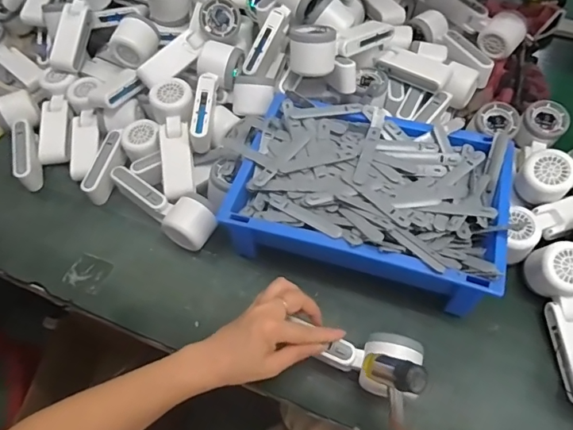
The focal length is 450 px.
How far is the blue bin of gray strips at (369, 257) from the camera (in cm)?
54.8
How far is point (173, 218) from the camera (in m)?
0.558
